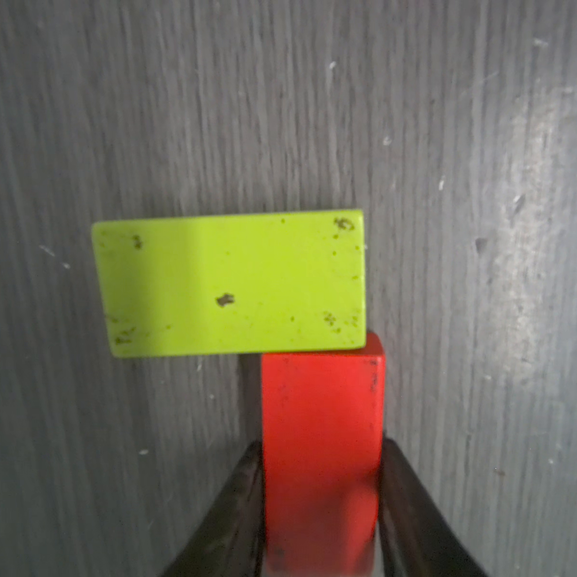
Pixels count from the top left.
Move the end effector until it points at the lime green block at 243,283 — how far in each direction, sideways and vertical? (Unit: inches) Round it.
left 1 inch / up 2 inches
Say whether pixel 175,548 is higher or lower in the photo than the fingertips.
lower
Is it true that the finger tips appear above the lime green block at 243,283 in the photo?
no
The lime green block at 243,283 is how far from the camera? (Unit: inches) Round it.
3 inches
